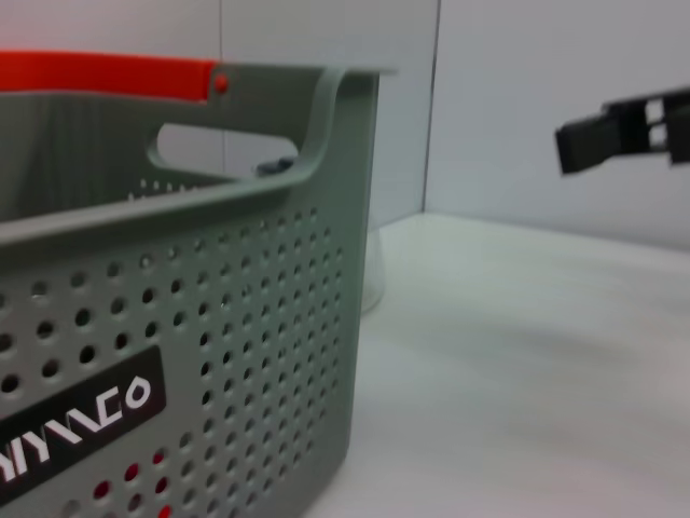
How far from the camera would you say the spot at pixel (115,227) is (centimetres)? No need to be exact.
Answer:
17cm
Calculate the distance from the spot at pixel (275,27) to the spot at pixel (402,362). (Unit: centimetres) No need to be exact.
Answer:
32cm
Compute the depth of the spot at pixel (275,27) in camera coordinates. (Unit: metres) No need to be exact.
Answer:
0.59m
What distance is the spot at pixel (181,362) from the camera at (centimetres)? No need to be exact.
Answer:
20cm
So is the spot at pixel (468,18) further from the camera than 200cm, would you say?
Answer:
no
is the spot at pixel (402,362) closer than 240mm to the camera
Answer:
no
